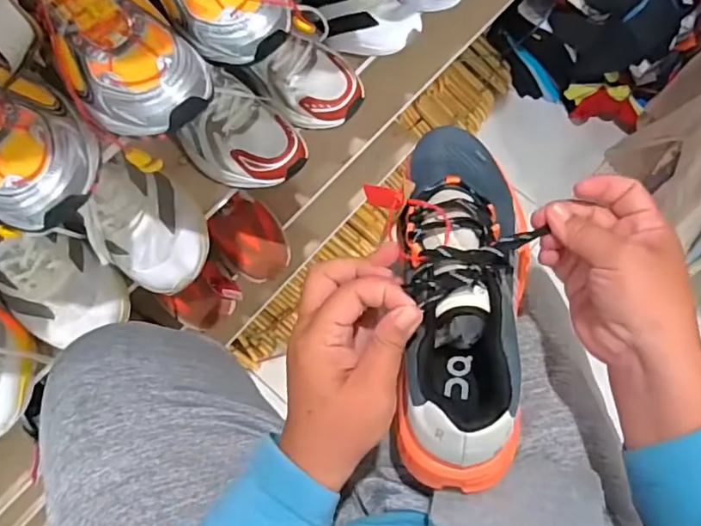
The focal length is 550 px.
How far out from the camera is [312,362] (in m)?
0.323

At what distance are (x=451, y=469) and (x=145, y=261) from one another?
414 mm

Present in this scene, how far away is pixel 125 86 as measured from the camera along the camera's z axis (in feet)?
1.448

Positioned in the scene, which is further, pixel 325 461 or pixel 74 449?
pixel 74 449

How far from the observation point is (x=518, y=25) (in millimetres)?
1408

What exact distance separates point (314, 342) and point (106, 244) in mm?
377

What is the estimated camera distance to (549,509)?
0.359 metres

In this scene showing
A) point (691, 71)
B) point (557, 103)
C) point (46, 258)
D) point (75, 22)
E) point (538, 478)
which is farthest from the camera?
point (557, 103)

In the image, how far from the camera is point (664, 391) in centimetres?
30.9

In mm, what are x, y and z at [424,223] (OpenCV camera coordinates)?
(54, -28, 399)

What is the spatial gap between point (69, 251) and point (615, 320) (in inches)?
21.55

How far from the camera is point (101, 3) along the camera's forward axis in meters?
0.449

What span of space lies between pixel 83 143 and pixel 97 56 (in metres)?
0.069

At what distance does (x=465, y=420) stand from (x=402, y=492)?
136 mm

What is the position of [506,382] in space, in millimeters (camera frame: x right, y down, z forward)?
(95, 73, 331)

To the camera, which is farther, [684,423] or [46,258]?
[46,258]

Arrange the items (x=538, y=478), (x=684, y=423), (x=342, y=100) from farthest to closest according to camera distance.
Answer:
(x=342, y=100) > (x=538, y=478) > (x=684, y=423)

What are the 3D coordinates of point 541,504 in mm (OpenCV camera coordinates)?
(127, 160, 361)

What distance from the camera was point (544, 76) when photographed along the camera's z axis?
1483 mm

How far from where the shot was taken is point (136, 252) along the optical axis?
610mm

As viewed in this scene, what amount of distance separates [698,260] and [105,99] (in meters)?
1.071

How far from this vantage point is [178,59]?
0.449 meters

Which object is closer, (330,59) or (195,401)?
(195,401)
